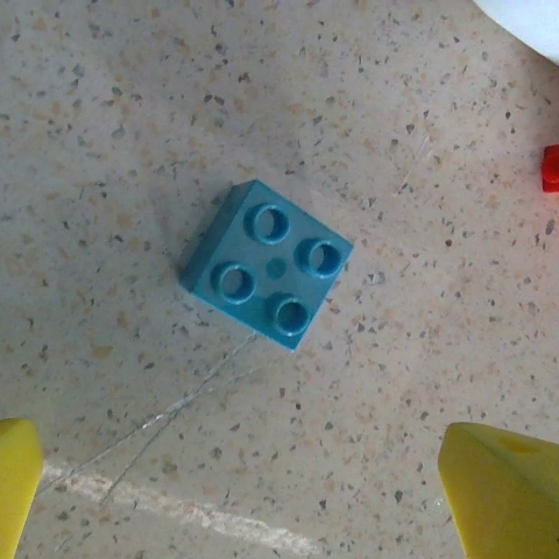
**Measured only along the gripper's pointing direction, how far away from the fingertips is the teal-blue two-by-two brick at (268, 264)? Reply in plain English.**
Moving straight along its axis, the tool tip reaches the level of the teal-blue two-by-two brick at (268, 264) after 1.2 inches.

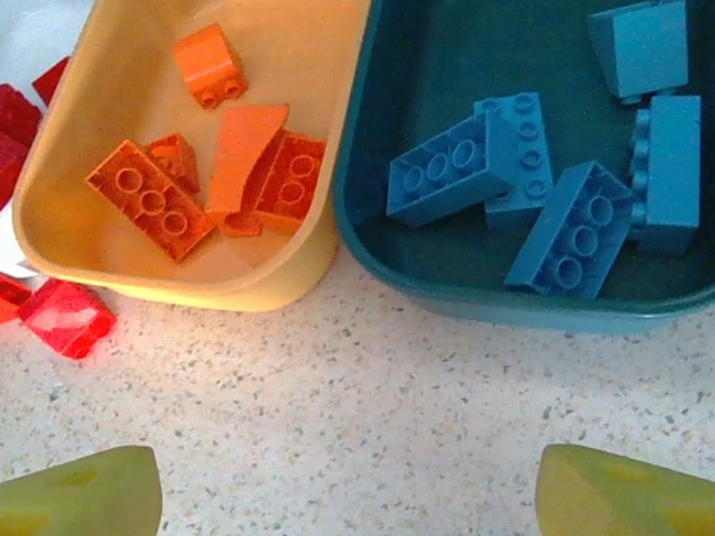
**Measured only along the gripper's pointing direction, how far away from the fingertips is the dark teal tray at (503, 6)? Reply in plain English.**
Moving straight along its axis, the tool tip reaches the level of the dark teal tray at (503, 6) after 11.9 inches.

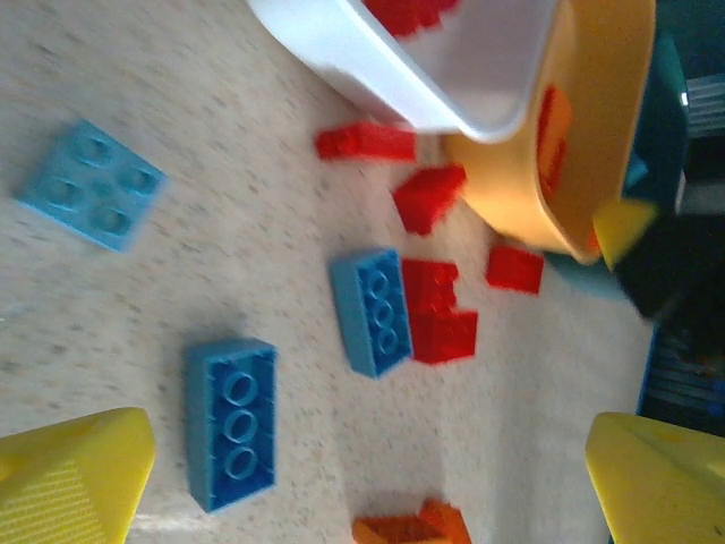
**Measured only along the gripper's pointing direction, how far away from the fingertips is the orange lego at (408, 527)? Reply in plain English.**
Moving straight along its axis, the tool tip reaches the level of the orange lego at (408, 527) after 4.3 inches.

